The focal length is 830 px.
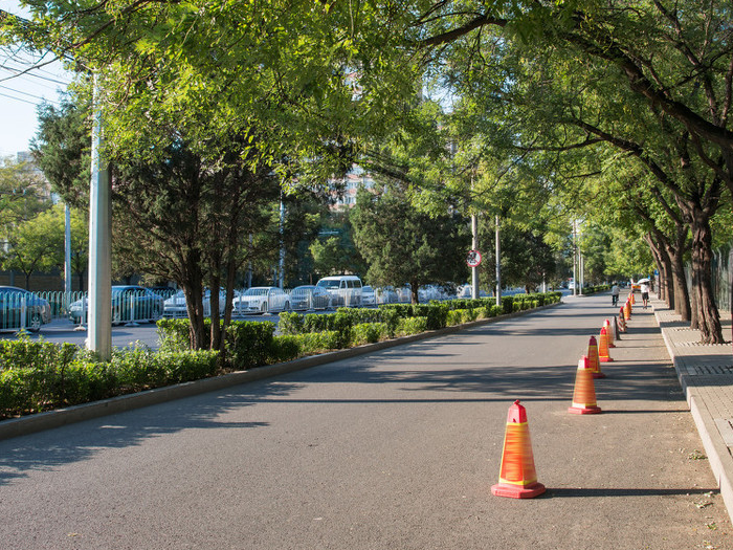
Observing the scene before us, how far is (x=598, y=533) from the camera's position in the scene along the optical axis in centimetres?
560

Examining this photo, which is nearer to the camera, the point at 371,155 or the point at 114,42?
the point at 114,42

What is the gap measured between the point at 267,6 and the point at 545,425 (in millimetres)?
5670

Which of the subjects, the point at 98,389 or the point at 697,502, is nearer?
the point at 697,502

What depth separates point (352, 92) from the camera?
35.3 ft

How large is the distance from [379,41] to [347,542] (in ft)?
17.0

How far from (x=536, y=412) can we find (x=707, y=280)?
463 inches

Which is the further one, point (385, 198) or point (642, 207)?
point (385, 198)

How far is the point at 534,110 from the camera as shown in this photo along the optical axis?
13.4m

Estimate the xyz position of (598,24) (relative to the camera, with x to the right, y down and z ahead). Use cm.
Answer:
(286, -308, 1006)

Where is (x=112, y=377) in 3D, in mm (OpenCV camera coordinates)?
(-3376, 1362, 11195)

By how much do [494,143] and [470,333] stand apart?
1375 cm

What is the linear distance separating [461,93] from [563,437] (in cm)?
657

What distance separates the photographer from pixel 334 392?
1281 cm

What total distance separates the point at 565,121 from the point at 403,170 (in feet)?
41.2

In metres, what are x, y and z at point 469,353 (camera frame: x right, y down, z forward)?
(2.46, 1.86, 19.71)

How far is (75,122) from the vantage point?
1433cm

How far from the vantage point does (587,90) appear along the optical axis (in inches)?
524

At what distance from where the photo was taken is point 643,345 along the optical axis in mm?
22491

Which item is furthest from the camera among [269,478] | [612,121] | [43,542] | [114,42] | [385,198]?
[385,198]

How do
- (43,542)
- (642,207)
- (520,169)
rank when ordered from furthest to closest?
(642,207) > (520,169) > (43,542)

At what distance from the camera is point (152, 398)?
457 inches

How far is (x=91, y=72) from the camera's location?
1066cm
